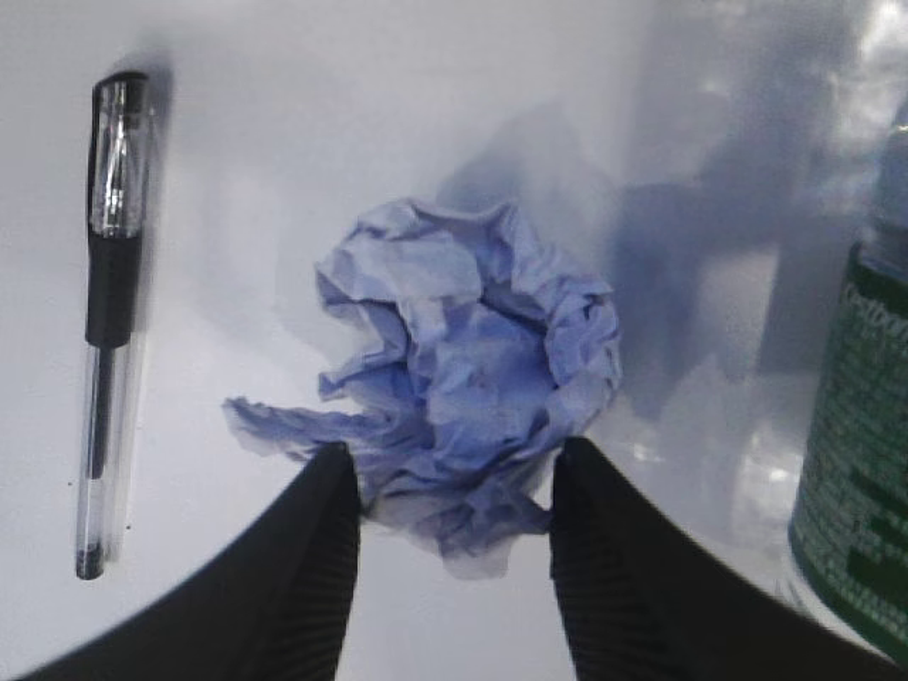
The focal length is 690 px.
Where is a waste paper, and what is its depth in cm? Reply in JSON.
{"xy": [475, 383], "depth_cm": 11.8}
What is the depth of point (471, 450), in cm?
11.4
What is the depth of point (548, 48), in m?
0.133
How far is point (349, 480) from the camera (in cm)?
10.8
